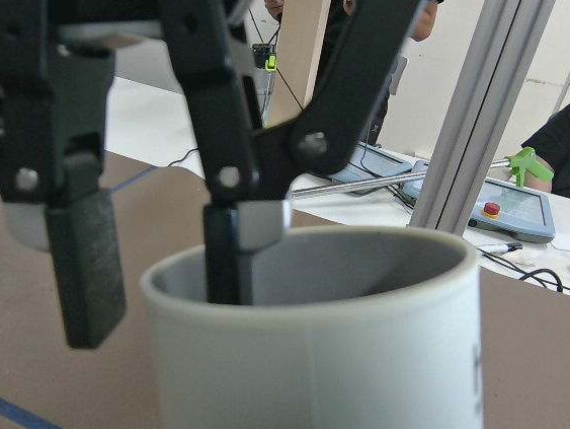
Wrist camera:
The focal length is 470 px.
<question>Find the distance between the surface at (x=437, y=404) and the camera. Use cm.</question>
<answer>10.4cm</answer>
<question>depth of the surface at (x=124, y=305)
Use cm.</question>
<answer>14.4cm</answer>
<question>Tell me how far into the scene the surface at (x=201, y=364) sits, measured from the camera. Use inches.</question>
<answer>4.0in</answer>
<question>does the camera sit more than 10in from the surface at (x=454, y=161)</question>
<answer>yes</answer>
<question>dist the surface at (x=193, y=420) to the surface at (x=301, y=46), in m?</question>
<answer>1.141m</answer>
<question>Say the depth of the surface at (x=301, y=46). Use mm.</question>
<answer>1149mm</answer>
